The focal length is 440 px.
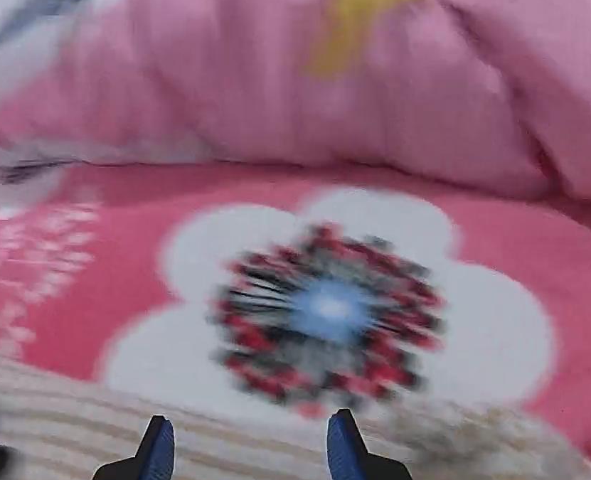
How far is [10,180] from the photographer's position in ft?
1.437

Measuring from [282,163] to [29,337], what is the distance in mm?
234

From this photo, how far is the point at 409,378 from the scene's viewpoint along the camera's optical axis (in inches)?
8.09

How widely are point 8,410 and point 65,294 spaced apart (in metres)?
0.122

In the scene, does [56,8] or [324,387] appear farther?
[56,8]

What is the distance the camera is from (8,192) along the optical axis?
0.417 m

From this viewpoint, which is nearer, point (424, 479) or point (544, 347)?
point (424, 479)

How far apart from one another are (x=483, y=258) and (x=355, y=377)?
119mm

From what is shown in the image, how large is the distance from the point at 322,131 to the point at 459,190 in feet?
0.359

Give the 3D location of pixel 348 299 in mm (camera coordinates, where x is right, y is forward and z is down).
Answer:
(30, 246, 33)

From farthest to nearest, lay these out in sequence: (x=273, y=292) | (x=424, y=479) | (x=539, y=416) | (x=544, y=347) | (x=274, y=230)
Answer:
(x=274, y=230), (x=273, y=292), (x=544, y=347), (x=539, y=416), (x=424, y=479)

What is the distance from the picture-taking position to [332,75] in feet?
0.929

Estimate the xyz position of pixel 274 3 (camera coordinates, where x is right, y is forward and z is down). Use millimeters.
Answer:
(-10, 272, -165)

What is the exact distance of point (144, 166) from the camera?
0.393m

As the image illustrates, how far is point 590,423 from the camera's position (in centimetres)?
16.2

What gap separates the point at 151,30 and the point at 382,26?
0.164 meters

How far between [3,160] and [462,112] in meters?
0.477

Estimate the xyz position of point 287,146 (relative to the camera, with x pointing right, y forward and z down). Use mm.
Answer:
(-5, 337, -73)

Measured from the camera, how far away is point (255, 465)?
0.485 ft

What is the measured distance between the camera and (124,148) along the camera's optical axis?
14.45 inches

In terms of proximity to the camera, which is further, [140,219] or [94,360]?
[140,219]

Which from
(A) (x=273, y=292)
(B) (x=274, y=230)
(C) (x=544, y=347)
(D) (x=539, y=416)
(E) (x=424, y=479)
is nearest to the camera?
(E) (x=424, y=479)

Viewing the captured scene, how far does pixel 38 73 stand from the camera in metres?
0.300
